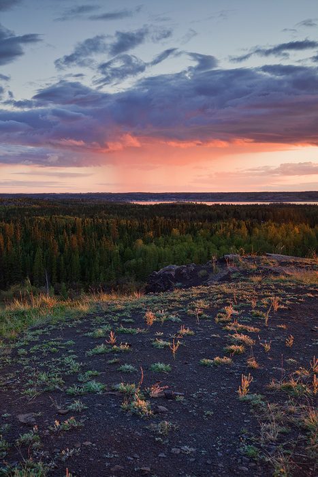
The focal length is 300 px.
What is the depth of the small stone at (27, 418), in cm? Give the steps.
Opposite edges: (16, 416), (35, 416)
Physical span ≈ 32.8 cm
Apparent span = 35 - 16 = 19 px
Depth = focal length * physical span / apparent span = 300 * 32.8 / 19 = 517.9 cm
